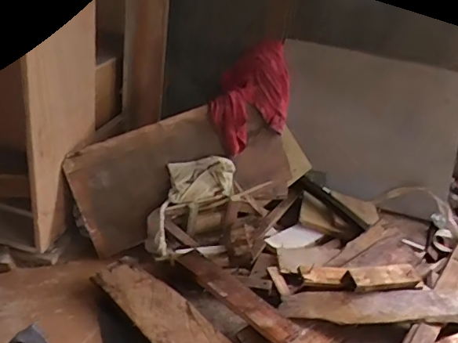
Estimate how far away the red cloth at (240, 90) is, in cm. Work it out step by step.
Edges: (279, 41), (230, 156)
Actual size: about 33.1 cm
Size in the image = sqrt((279 - 230)^2 + (156 - 41)^2) = 125 px
Focal length: about 480 px
Depth = focal length * actual size / size in the image = 480 * 33.1 / 125 = 127.1 cm
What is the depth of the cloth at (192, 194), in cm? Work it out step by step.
Edges: (145, 248), (232, 161)
Actual size: about 30.6 cm
Size in the image = sqrt((232 - 145)^2 + (248 - 161)^2) = 123 px
Depth = focal length * actual size / size in the image = 480 * 30.6 / 123 = 119.4 cm
